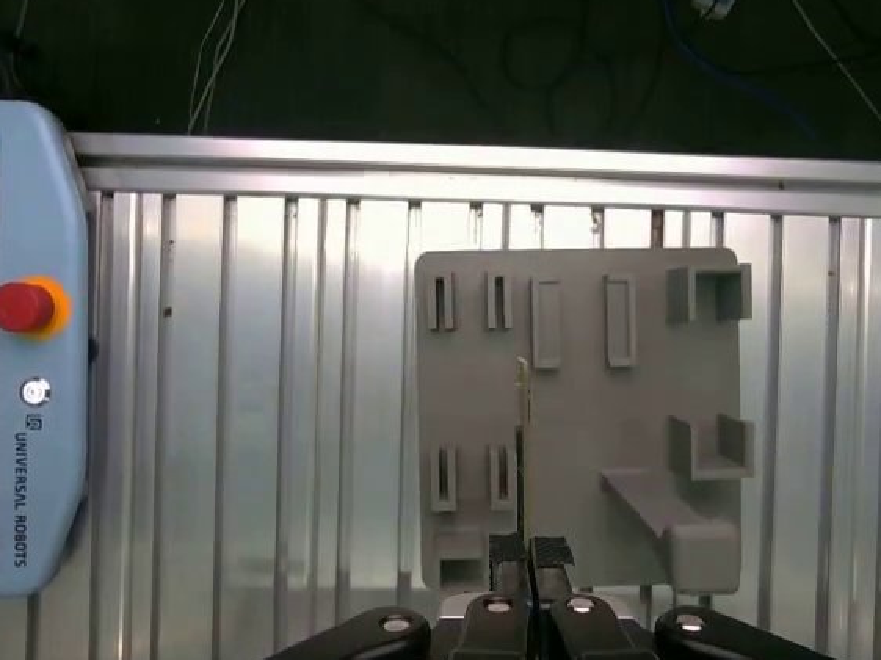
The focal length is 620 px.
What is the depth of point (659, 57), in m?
1.25
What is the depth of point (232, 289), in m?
0.40
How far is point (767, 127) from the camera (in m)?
1.26
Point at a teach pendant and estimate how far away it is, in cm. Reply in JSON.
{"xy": [35, 362], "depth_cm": 36.3}
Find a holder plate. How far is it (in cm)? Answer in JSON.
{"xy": [585, 408], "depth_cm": 39.8}
